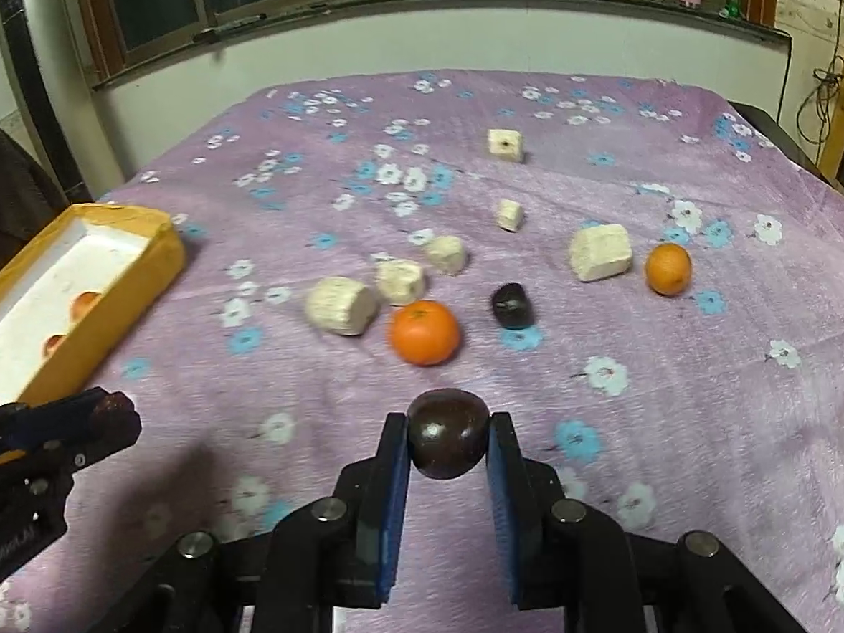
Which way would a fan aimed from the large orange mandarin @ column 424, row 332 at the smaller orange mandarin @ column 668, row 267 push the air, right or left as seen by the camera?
right
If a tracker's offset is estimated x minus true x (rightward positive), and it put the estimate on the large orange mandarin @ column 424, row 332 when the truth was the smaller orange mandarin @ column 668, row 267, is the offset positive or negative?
negative
